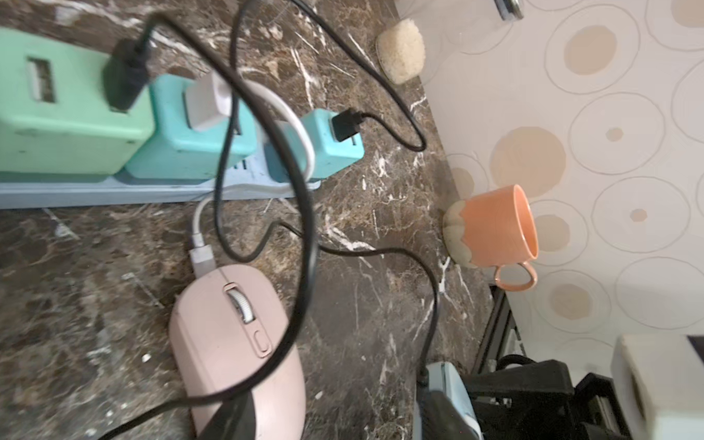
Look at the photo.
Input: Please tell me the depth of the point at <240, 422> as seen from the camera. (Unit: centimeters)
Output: 8 centimeters
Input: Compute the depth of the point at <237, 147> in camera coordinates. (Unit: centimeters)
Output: 13 centimeters
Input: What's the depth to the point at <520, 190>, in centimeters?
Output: 45 centimeters
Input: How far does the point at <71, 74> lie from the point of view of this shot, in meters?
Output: 0.09 meters
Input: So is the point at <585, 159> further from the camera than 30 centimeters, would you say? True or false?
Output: true
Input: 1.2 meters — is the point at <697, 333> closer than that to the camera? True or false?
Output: true
